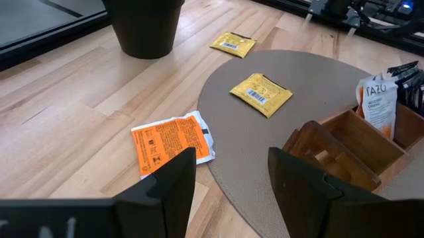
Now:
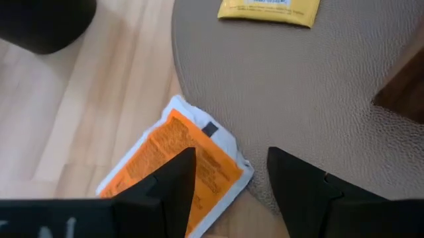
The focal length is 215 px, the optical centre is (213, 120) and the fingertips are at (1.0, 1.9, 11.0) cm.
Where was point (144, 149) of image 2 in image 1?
[169, 123]
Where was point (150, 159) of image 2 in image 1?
[170, 128]
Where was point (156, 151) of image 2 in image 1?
[175, 126]
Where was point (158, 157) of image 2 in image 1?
[175, 129]
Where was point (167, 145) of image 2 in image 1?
[182, 126]
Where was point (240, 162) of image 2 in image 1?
[210, 151]
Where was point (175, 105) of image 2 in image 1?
[194, 114]
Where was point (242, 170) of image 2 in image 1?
[209, 154]
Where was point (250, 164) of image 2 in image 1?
[213, 154]
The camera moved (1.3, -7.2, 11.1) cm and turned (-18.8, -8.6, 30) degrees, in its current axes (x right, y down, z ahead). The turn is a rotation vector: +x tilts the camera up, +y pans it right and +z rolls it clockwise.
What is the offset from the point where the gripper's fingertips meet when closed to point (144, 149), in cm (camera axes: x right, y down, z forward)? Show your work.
In image 1: (169, 123)
Lens distortion: small
With the camera's turn undone = (169, 123) rotated by (18.8, 8.6, -30) degrees = (189, 68)
Shift in y = 68 - 149 = -81 px
Pixels from centre = 68 - 120 = -52 px
Depth = (focal length × move down - pixels from centre × move ahead) / shift = (215 × (-7.2) - (-52) × 11.1) / (-81) = (-1548 - (-577.2)) / (-81) = -970.8 / (-81) = 12.0 cm
Right of the camera = (x - centre x) × depth / focal length = (144 - 213) × 12.0 / 215 = -3.9 cm
Down from the camera = (y - centre y) × depth / focal length = (149 - 120) × 12.0 / 215 = 1.6 cm
From the fingertips = (right, down, depth) - fingertips = (-3.9, 1.6, 12.0) - (1.0, 1.9, 11.0) = (-4.9, -0.3, 1.0) cm
Between the fingers? maybe
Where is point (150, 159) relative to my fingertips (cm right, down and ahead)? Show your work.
In image 1: (170, 128)
Lens distortion: small
With the camera's turn undone = (170, 128) rotated by (18.8, 8.6, -30) degrees = (192, 72)
Shift in y = 72 - 159 = -87 px
Pixels from centre = 72 - 120 = -48 px
Depth = (focal length × move down - pixels from centre × move ahead) / shift = (215 × (-7.2) - (-48) × 11.1) / (-87) = (-1548 - (-532.8)) / (-87) = -1015.2 / (-87) = 11.7 cm
Right of the camera = (x - centre x) × depth / focal length = (150 - 213) × 11.7 / 215 = -3.4 cm
Down from the camera = (y - centre y) × depth / focal length = (159 - 120) × 11.7 / 215 = 2.1 cm
From the fingertips = (right, down, depth) - fingertips = (-3.4, 2.1, 11.7) - (1.0, 1.9, 11.0) = (-4.4, 0.2, 0.7) cm
Between the fingers? maybe
